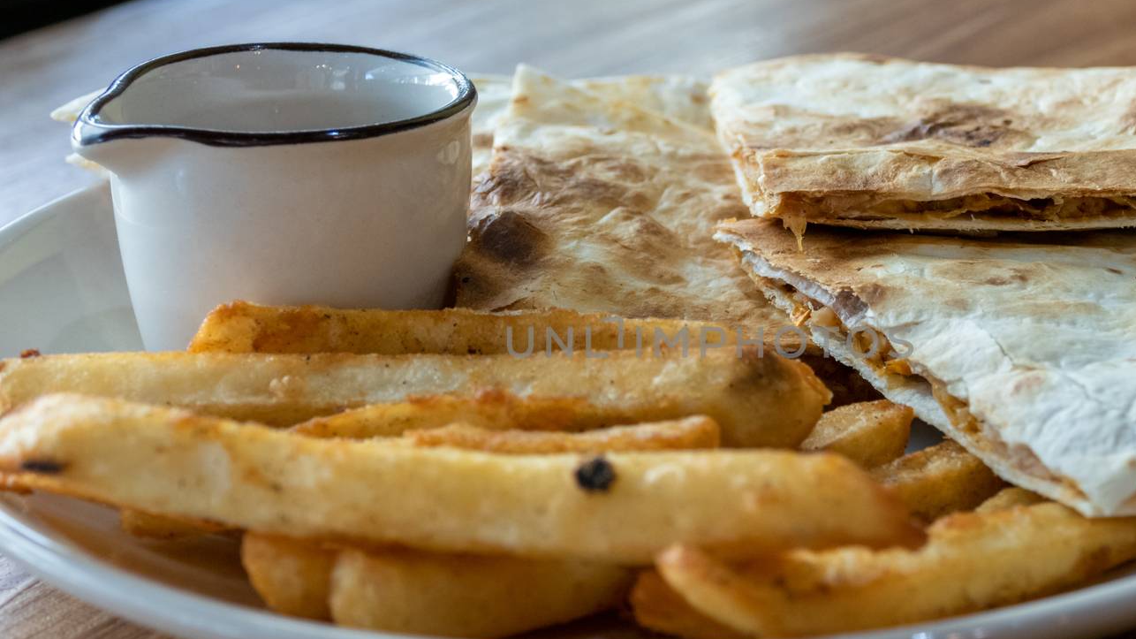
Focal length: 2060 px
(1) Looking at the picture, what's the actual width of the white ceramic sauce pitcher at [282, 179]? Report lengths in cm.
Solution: It measures about 6.1 cm.
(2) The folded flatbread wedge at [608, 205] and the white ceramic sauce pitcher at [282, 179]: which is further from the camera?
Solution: The folded flatbread wedge, by depth.
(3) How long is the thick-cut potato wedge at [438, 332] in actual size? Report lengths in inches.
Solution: It's about 3.7 in long.
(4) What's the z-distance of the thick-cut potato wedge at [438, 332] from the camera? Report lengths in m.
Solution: Roughly 0.327 m.
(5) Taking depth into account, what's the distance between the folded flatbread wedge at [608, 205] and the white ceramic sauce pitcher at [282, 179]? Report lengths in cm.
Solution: It comes to 7.3 cm.
